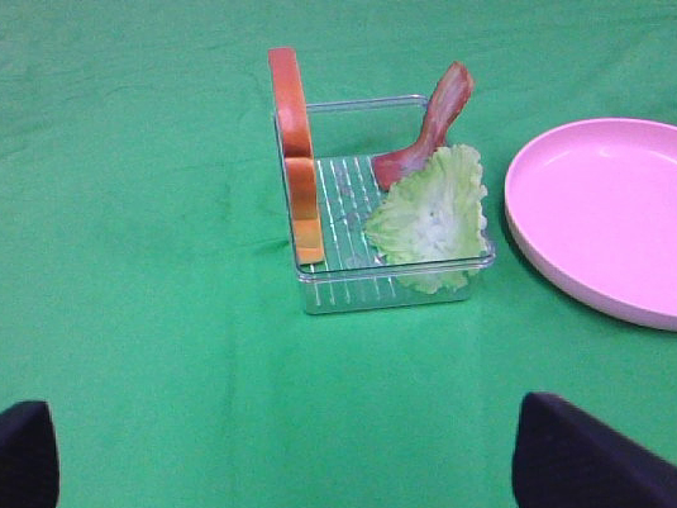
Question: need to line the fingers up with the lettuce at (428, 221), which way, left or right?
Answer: Right.

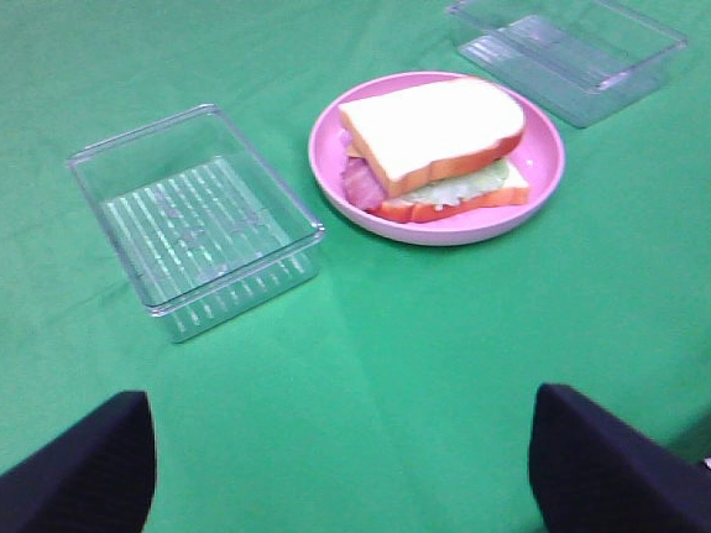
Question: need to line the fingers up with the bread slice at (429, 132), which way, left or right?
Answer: Right.

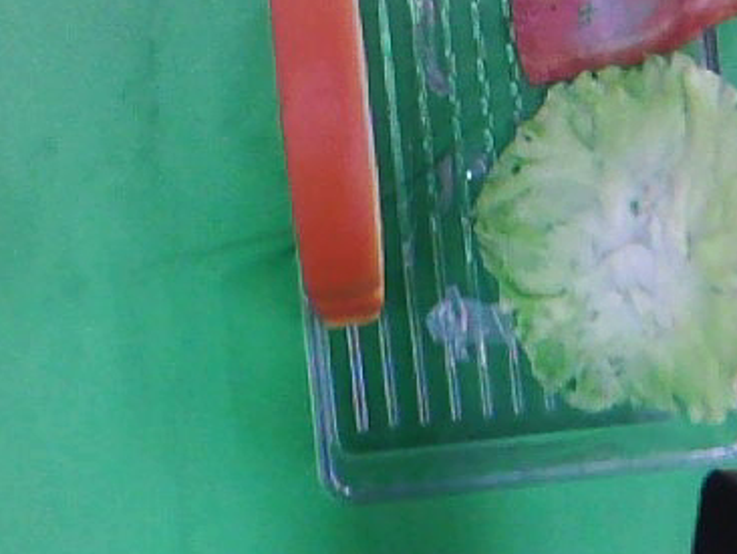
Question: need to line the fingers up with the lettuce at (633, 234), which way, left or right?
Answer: Right.

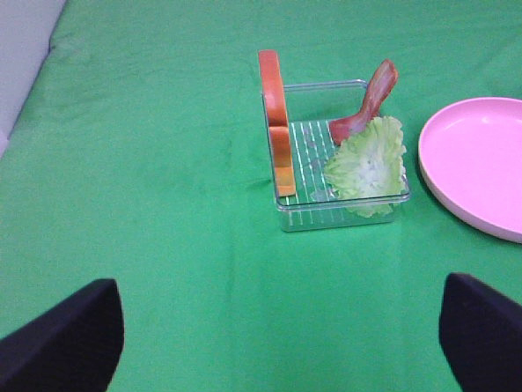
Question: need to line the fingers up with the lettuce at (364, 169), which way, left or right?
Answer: Right.

